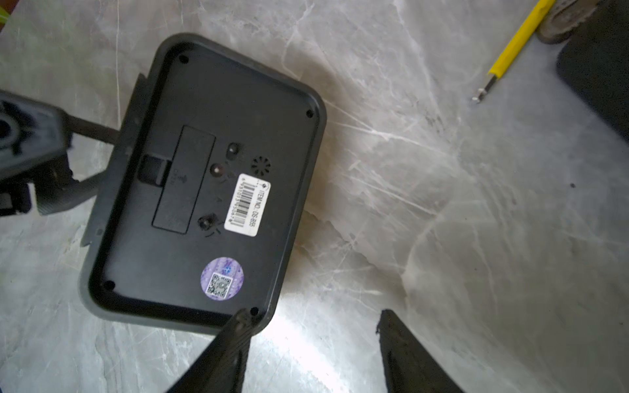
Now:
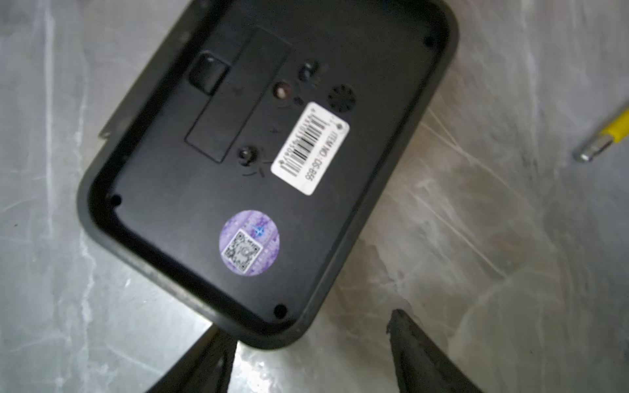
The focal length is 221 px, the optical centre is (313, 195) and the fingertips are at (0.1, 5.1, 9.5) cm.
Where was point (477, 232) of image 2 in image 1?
[403, 187]
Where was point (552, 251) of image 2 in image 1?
[473, 182]
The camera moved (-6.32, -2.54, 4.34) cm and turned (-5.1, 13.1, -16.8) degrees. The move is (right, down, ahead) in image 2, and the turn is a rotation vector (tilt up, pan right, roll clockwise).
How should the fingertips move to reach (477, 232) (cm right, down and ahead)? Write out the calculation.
Match in image 1: (403, 187)
Lens distortion: small
Corrected for the turn = (403, 187) rotated by (5.1, -13.1, 16.8) degrees = (350, 186)
Shift in x = 350 - 477 = -127 px
Pixels from centre = 350 - 313 = 37 px
Depth = (focal length * move right - pixels from centre * move ahead) / shift = (221 * (-6.32) - 37 * 4.34) / (-127) = (-1396.72 - 160.58) / (-127) = -1557.3 / (-127) = 12.3 cm
Right of the camera ≈ 9.2 cm
Down from the camera ≈ 1.9 cm
From the fingertips = (right, down, depth) - fingertips = (9.2, 1.9, 12.3) - (0.1, 5.1, 9.5) = (9.1, -3.2, 2.8) cm
Would closing now pinch that exact spot? no
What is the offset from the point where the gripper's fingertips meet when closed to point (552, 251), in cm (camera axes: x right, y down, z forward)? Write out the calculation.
Match in image 1: (473, 182)
Lens distortion: small
Corrected for the turn = (473, 182) rotated by (5.1, -13.1, 16.8) degrees = (407, 200)
Shift in x = 407 - 552 = -145 px
Pixels from centre = 407 - 313 = 94 px
Depth = (focal length * move right - pixels from centre * move ahead) / shift = (221 * (-6.32) - 94 * 4.34) / (-145) = (-1396.72 - 407.96) / (-145) = -1804.68 / (-145) = 12.4 cm
Right of the camera ≈ 13.5 cm
Down from the camera ≈ 3.0 cm
From the fingertips = (right, down, depth) - fingertips = (13.5, 3.0, 12.4) - (0.1, 5.1, 9.5) = (13.4, -2.1, 2.9) cm
Would closing now pinch that exact spot? no
